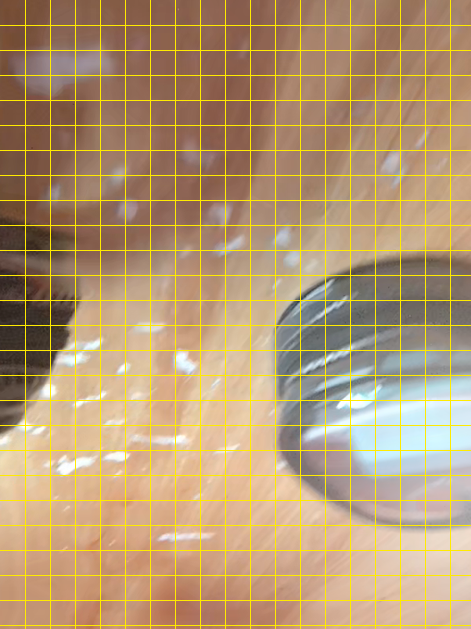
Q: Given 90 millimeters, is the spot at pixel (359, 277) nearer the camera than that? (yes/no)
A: no
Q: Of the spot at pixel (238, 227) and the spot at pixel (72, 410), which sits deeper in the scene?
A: the spot at pixel (72, 410)
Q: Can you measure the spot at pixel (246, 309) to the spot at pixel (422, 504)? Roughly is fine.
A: approx. 85 millimeters
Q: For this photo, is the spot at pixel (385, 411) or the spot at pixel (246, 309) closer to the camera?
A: the spot at pixel (385, 411)
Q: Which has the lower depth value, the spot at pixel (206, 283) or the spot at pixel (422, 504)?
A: the spot at pixel (206, 283)
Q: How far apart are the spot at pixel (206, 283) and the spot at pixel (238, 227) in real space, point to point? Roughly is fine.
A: approx. 23 millimeters
